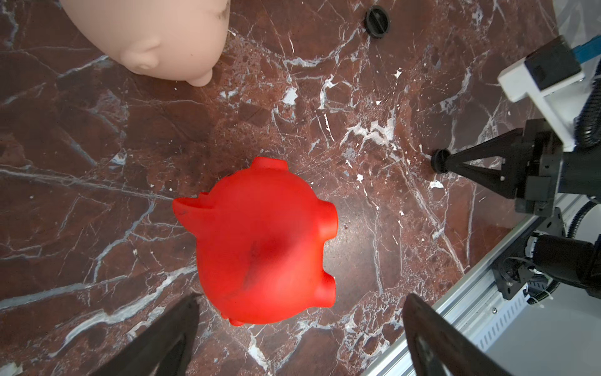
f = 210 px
(1) For my lab report, what is the width of the red piggy bank? Round it. Don't use digits.
Solution: ten centimetres
